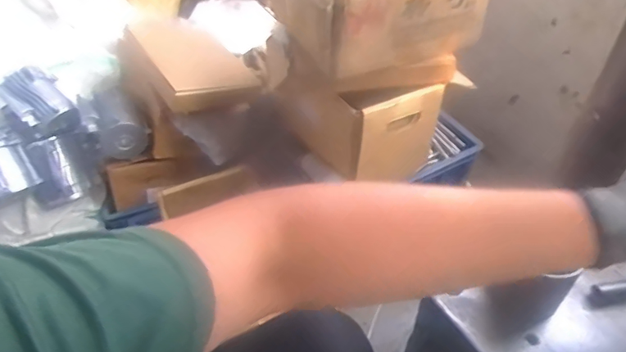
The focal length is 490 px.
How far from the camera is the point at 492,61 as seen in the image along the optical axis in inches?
50.38

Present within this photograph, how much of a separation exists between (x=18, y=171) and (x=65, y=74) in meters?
0.251

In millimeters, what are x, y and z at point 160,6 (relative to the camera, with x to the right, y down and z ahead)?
(-471, -524, 1497)

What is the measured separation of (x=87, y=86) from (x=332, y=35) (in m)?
0.632

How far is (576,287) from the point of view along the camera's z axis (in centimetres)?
59.5

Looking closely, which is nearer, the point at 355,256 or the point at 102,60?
the point at 355,256

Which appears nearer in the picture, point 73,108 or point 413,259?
point 413,259

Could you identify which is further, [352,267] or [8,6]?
[8,6]

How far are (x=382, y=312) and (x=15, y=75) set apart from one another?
2.733ft

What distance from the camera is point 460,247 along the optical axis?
365mm

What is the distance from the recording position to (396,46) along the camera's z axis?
750 millimetres

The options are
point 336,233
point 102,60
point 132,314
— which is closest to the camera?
point 132,314

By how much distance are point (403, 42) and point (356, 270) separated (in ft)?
1.598

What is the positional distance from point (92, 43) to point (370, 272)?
1033mm

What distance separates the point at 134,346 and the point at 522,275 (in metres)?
0.279

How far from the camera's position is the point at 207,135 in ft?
3.171

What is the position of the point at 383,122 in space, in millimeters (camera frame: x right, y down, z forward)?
(116, -88, 798)

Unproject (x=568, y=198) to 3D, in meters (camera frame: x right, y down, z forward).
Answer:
(0.183, 0.016, 0.348)

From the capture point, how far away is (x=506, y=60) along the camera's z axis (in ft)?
4.117

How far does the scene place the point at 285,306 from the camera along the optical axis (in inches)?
14.08

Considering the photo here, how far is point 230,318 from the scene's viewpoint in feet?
1.076

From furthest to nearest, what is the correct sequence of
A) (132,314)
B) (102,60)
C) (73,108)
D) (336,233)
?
(102,60), (73,108), (336,233), (132,314)

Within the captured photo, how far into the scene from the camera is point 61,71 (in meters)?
1.016
